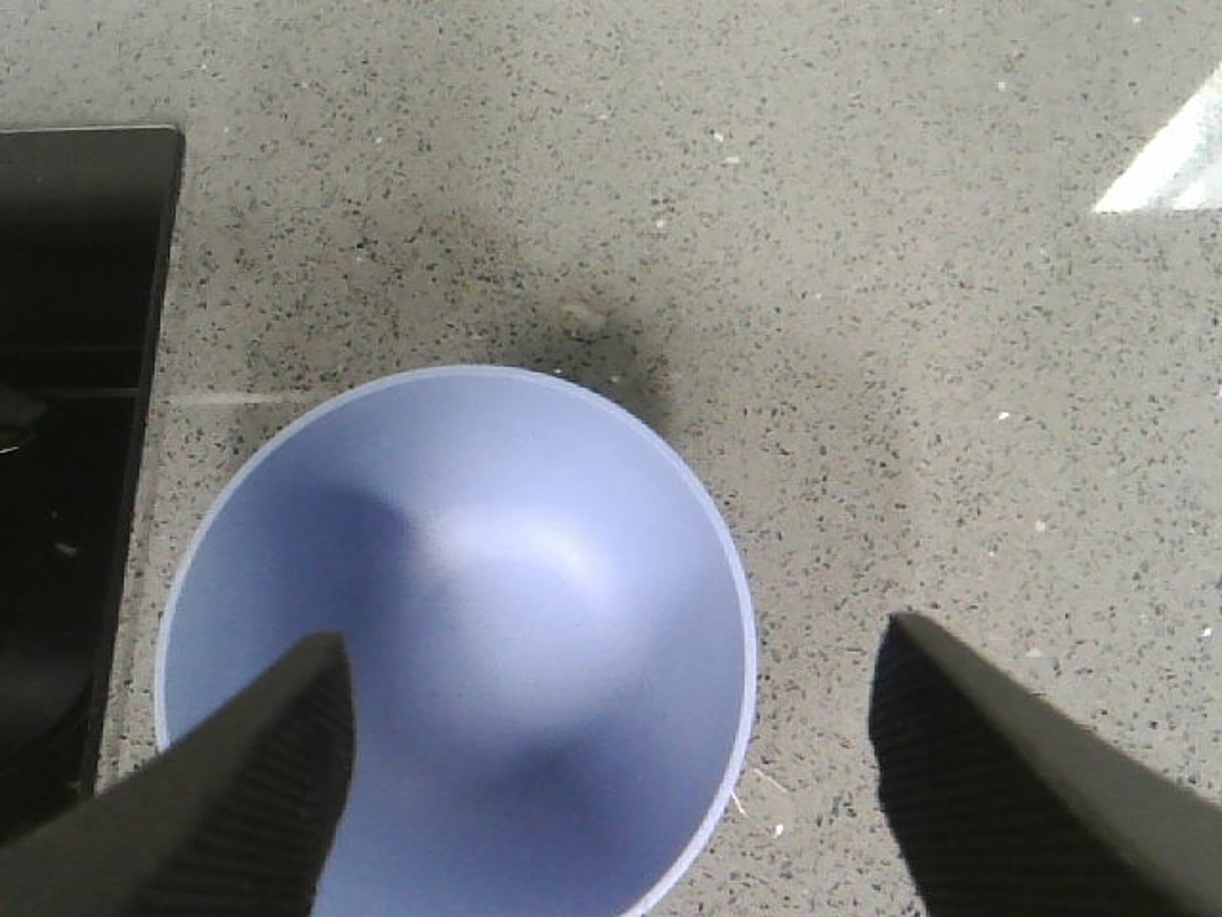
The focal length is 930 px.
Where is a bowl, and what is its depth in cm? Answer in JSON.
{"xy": [524, 568], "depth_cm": 29.9}
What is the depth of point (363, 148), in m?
0.353
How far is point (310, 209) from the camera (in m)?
0.348
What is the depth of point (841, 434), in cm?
31.5
